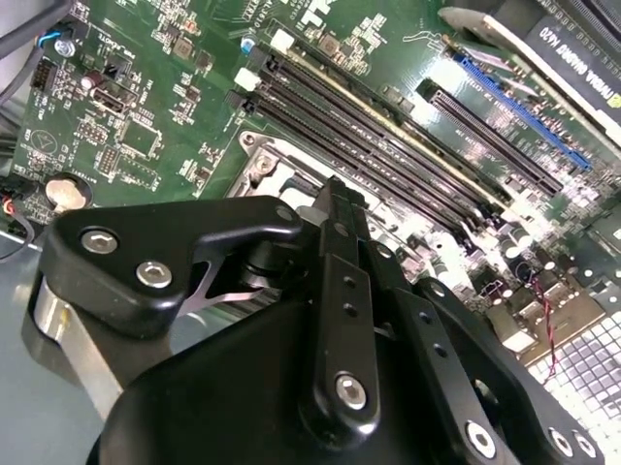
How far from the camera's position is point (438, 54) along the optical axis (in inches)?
6.70

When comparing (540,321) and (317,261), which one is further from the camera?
(540,321)

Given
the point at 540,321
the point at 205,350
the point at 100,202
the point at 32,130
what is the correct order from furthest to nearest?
the point at 540,321
the point at 100,202
the point at 32,130
the point at 205,350

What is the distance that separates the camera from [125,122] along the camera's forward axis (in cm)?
18.6

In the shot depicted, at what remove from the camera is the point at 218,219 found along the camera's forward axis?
0.317 feet

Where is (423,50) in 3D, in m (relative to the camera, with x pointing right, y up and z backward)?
(0.051, 0.080, -0.169)

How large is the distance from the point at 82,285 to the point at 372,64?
0.494 feet

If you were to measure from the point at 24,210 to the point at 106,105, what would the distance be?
0.290 ft

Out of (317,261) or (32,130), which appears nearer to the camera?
(317,261)

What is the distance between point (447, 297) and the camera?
0.376 feet

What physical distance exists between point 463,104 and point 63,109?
0.19m

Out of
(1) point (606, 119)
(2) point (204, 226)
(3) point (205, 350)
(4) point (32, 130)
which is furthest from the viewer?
(4) point (32, 130)

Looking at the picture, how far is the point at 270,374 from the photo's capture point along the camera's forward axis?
6.7 cm

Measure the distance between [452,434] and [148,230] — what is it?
6.9cm

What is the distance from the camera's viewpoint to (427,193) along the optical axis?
204 mm

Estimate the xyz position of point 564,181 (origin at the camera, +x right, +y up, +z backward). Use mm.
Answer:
(138, 26, -205)

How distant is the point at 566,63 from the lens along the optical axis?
0.353 feet

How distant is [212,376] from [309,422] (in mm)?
17

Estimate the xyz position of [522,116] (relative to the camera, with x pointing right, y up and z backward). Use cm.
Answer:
(9.9, 5.3, -17.6)

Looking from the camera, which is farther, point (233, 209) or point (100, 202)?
point (100, 202)

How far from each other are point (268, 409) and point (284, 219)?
0.06 m

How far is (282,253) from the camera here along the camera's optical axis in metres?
0.11

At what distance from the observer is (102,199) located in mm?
209
